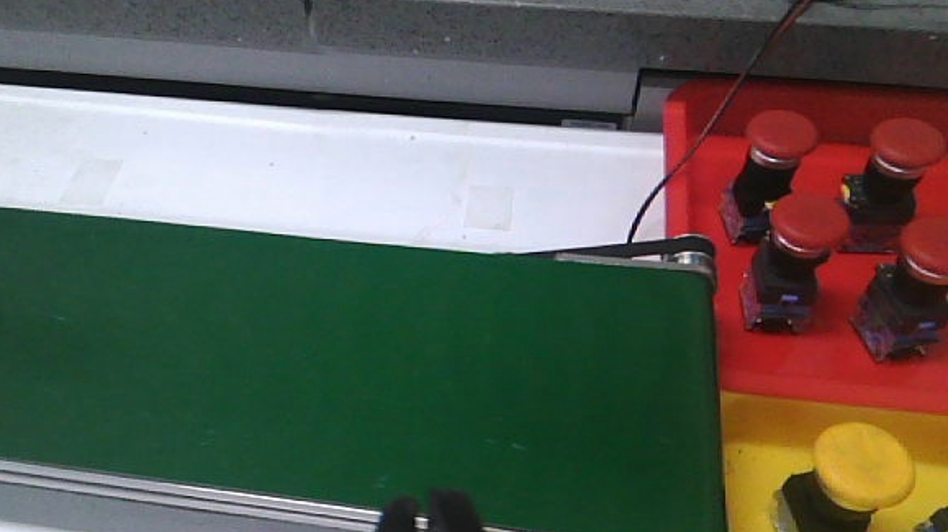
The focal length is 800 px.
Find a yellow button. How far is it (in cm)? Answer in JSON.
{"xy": [866, 470], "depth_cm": 32.1}
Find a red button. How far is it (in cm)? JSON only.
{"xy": [781, 135], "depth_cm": 44.4}
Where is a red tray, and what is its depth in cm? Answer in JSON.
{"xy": [822, 364], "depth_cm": 44.2}
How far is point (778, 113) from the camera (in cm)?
45.3
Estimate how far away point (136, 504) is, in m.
0.41
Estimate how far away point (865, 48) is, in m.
0.48
